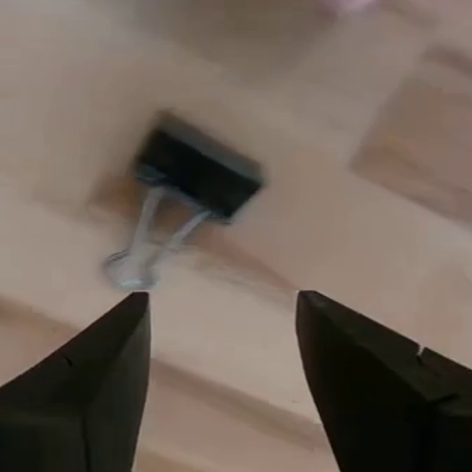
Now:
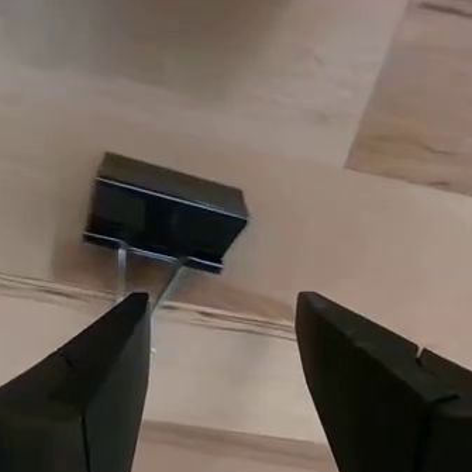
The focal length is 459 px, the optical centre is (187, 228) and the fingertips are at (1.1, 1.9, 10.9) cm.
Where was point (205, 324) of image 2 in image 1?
[202, 270]
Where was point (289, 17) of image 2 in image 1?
[329, 37]
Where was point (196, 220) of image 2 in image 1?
[222, 179]
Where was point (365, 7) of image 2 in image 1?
[390, 45]
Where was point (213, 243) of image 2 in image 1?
[228, 201]
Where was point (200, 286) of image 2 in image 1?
[208, 234]
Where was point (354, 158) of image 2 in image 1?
[355, 161]
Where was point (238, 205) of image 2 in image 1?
[255, 175]
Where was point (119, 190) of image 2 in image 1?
[169, 143]
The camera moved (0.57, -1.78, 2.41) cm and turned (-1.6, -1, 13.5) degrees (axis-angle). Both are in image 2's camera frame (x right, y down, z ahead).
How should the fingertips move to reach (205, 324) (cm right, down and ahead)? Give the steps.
Match in image 1: (202, 270)
Lens distortion: small
Without the rotation = (202, 270) rotated by (1.6, 1, -13.5) degrees = (218, 252)
Shift in y = 252 − 324 = -72 px
Pixels from centre = 252 − 228 = 24 px
Depth = (focal length × move down − pixels from centre × move ahead) / shift = (459 × (-1.78) − 24 × 2.41) / (-72) = (-817.02 − 57.84) / (-72) = -874.86 / (-72) = 12.2 cm
Right of the camera = (x − centre x) × depth / focal length = (205 − 187) × 12.2 / 459 = 0.5 cm
Down from the camera = (y − centre y) × depth / focal length = (324 − 228) × 12.2 / 459 = 2.6 cm
Offset = (right, down, depth) − fingertips = (0.5, 2.6, 12.2) − (1.1, 1.9, 10.9) = (-0.6, 0.7, 1.3) cm
Is that point where the fingertips would close? maybe
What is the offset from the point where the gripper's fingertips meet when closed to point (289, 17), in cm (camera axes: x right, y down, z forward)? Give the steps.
Match in image 1: (329, 37)
Lens distortion: small
Without the rotation = (329, 37) rotated by (1.6, 1, -13.5) degrees = (289, -9)
Shift in y = -9 − 17 = -26 px
Pixels from centre = -9 − 228 = -237 px
Depth = (focal length × move down − pixels from centre × move ahead) / shift = (459 × (-1.78) − (-237) × 2.41) / (-26) = (-817.02 − (-571.17)) / (-26) = -245.85 / (-26) = 9.5 cm
Right of the camera = (x − centre x) × depth / focal length = (289 − 187) × 9.5 / 459 = 2.1 cm
Down from the camera = (y − centre y) × depth / focal length = (17 − 228) × 9.5 / 459 = -4.4 cm
Offset = (right, down, depth) − fingertips = (2.1, -4.4, 9.5) − (1.1, 1.9, 10.9) = (1.0, -6.3, -1.4) cm
Is that point where the fingertips would close? no
